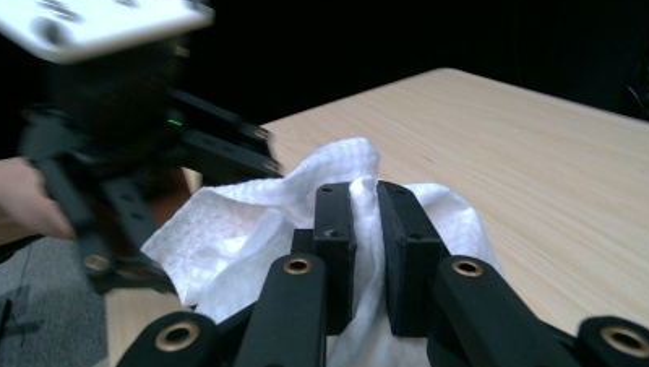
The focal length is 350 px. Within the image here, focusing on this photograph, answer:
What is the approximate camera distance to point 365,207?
0.100m

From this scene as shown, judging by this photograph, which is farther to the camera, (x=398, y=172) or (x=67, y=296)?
(x=67, y=296)

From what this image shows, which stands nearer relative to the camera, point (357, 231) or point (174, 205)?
point (357, 231)

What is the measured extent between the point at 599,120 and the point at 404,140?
0.805 feet

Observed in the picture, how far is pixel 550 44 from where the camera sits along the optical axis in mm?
1358

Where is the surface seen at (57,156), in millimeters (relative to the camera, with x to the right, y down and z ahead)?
(-113, -11, 148)

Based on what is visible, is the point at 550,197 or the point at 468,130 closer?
the point at 550,197

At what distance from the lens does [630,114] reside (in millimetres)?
1373

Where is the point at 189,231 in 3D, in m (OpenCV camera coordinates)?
(-0.046, 0.016, 0.120)

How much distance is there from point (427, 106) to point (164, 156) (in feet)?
1.444

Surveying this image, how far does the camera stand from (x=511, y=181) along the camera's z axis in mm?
357

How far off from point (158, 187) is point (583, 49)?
5.357 ft

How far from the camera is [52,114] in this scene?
0.501 feet

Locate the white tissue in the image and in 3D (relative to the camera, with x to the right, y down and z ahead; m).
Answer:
[226, 233], at (-0.034, 0.017, 0.122)

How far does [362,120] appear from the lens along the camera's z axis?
51.2cm

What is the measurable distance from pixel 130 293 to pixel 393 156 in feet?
0.989

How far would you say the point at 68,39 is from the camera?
0.398 ft

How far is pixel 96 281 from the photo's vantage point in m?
0.126
